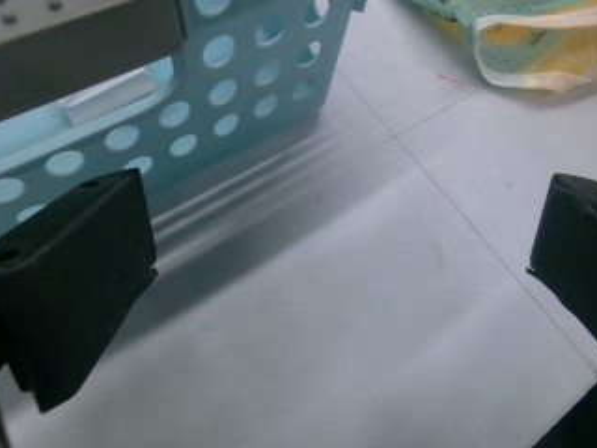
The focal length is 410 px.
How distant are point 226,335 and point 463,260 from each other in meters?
0.084

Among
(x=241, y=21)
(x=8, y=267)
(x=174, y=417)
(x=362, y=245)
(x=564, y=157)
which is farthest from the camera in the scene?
(x=564, y=157)

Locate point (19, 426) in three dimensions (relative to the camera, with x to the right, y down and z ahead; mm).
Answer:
(-75, 55, 112)

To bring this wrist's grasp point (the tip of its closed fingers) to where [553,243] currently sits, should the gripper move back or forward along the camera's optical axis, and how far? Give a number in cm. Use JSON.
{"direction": "back", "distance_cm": 3.0}

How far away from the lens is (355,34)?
18.3cm

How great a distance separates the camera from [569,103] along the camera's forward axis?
6.85 inches

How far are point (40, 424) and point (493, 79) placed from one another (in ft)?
0.677

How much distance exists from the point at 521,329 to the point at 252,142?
0.374ft

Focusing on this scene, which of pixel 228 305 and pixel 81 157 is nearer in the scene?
pixel 81 157

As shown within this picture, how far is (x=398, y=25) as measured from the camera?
0.186 m

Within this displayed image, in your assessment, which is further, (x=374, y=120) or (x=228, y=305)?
(x=374, y=120)

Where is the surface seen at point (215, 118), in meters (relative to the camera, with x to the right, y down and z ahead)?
(-0.025, -0.032, 0.123)

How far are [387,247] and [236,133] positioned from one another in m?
0.065

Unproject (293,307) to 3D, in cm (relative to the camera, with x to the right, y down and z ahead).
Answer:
(-0.1, 2.7, 13.0)

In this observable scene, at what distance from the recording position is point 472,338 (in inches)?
5.09

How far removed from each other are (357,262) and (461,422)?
0.190 feet

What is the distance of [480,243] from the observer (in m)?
0.143

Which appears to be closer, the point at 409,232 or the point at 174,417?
the point at 174,417

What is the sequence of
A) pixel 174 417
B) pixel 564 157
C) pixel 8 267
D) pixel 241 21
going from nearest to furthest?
pixel 8 267 → pixel 241 21 → pixel 174 417 → pixel 564 157

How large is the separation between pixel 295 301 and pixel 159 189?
0.061 m

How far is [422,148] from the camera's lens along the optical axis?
15.9 centimetres

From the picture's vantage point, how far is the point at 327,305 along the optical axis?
131mm

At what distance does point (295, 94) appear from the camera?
14.1cm

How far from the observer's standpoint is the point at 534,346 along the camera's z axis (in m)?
0.129

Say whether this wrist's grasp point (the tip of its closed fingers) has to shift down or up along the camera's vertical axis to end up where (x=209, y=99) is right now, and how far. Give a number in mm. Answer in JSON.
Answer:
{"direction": "up", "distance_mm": 30}

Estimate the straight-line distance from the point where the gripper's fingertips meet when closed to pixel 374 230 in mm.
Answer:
40

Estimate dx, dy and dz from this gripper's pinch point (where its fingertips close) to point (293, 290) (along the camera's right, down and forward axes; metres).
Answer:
(-0.011, 0.026, 0.025)
